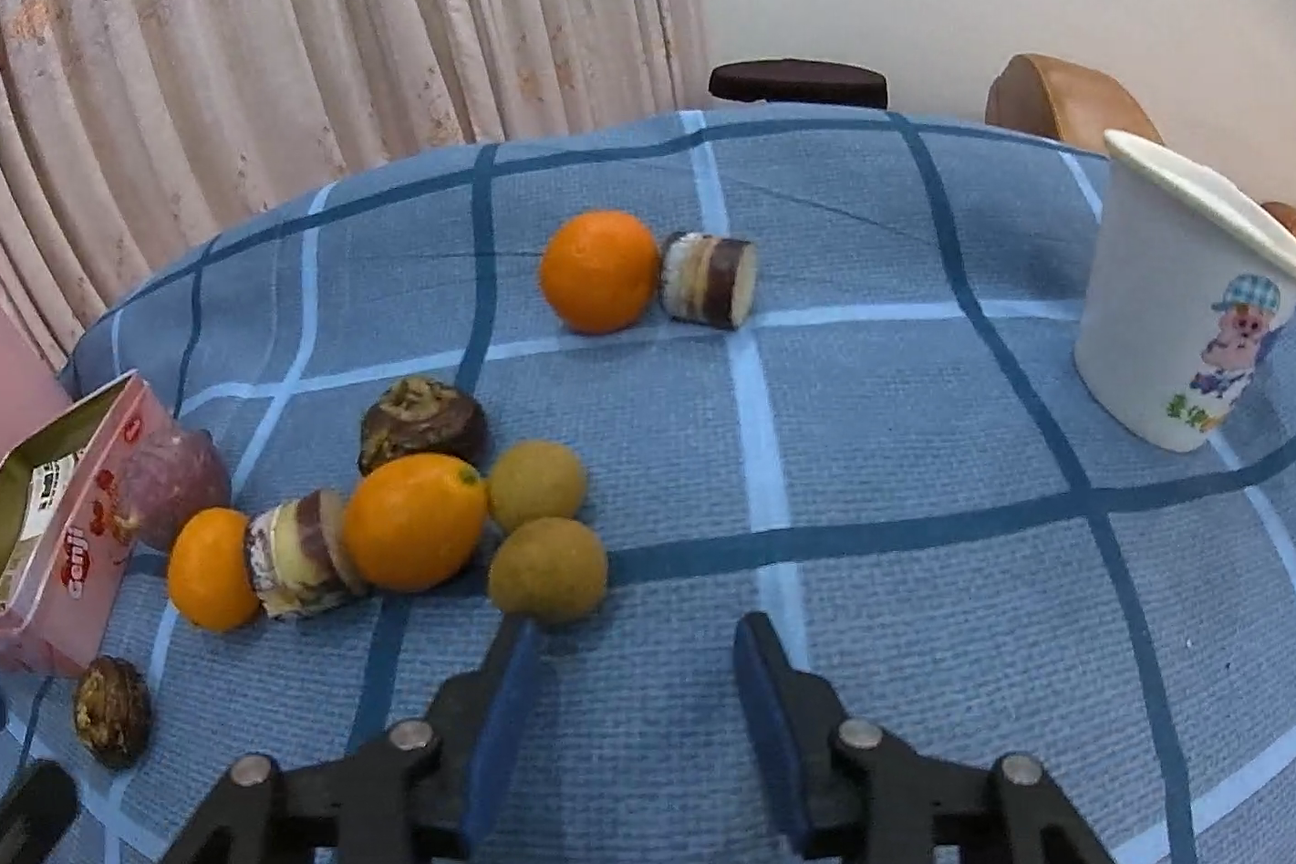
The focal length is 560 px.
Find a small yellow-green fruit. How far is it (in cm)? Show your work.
Location: (551, 570)
Edges: (489, 571), (607, 571)
Size in the image = 607 - 489 = 118 px
True size ≈ 2.8 cm
Distance from the camera = focal length · true size / size in the image = 560 · 2.8 / 118 = 13.3 cm
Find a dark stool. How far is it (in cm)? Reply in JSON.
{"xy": [789, 79], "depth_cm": 138.2}
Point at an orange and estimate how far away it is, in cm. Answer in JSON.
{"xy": [414, 516], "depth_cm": 13.4}
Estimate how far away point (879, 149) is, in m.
0.206
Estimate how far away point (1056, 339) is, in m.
0.184
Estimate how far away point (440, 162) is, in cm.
24.5
